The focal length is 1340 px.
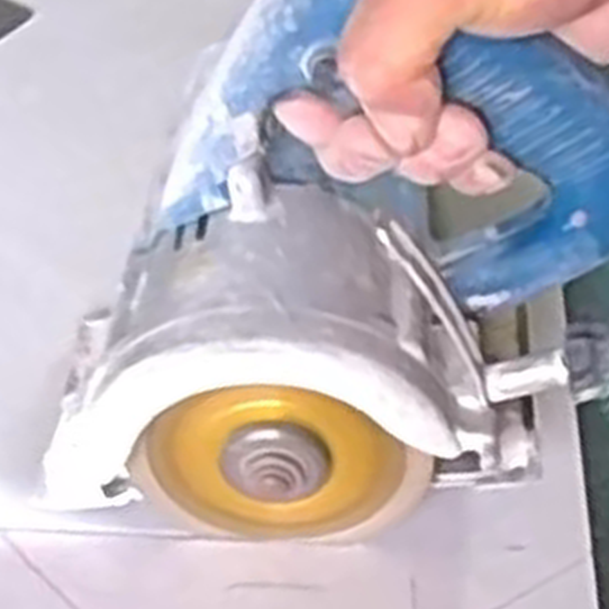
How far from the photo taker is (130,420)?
40.6 centimetres

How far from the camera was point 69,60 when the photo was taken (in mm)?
677

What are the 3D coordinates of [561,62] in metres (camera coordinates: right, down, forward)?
(0.073, -0.068, 0.397)

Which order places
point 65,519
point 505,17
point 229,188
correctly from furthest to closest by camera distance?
point 65,519 → point 229,188 → point 505,17

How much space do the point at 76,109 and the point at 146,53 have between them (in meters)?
0.051

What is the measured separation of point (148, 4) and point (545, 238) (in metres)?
0.337

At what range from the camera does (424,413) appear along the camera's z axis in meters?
0.403

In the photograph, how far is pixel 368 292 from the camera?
410 millimetres

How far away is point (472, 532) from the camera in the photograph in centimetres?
46.4

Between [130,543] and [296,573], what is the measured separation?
5.9cm

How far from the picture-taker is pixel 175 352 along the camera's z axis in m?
0.393

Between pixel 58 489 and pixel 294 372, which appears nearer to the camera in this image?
pixel 294 372

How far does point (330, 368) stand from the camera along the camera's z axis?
392 millimetres

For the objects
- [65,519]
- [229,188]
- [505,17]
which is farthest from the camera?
[65,519]

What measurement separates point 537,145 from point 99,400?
0.152 m

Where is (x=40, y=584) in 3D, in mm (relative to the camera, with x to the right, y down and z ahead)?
(-90, 96, 449)

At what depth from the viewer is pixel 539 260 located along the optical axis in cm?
43.8

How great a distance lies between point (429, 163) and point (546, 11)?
5.5 cm

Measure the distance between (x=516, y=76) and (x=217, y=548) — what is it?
0.609 ft

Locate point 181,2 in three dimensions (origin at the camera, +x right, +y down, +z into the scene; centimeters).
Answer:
(-6.3, -15.3, 70.4)

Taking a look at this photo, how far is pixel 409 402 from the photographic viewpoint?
15.76 inches

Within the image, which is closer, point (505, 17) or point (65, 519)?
point (505, 17)
